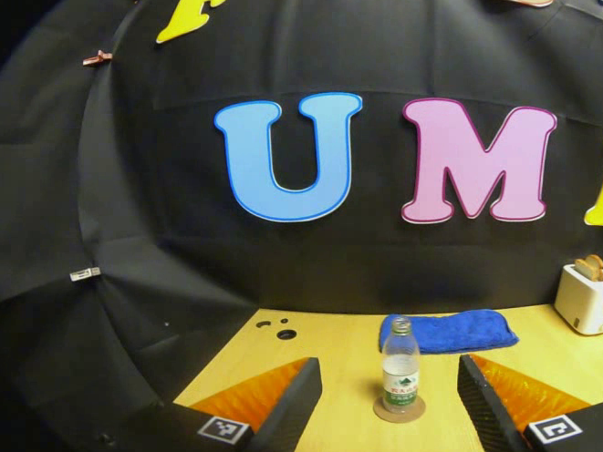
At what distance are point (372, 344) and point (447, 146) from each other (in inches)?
23.55

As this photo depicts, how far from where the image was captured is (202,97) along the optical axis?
0.716 meters

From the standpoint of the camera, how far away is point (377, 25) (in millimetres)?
526

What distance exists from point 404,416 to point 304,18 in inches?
40.48

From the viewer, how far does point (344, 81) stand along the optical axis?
0.602 meters

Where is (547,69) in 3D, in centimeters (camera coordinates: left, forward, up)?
(-55.6, 42.1, 45.8)

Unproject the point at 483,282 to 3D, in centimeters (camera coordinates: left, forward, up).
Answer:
(-48.8, 67.2, -18.1)

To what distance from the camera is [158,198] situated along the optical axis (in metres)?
0.855

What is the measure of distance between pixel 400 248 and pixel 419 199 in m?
0.158

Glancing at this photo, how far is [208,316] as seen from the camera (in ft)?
3.034

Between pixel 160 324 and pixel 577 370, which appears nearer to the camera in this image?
pixel 577 370

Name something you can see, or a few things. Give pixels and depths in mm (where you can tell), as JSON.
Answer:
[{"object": "white toaster", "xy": [590, 297], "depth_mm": 427}, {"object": "folded blue cloth", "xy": [449, 330], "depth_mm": 666}, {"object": "clear water bottle", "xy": [401, 373]}, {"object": "round coaster", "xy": [398, 410], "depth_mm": 416}]

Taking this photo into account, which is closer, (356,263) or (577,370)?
(577,370)

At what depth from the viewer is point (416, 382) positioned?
1.313 ft

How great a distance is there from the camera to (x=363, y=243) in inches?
28.79

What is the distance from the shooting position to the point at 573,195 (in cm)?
50.7

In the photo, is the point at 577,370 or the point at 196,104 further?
the point at 196,104

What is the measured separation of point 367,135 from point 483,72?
33.3cm
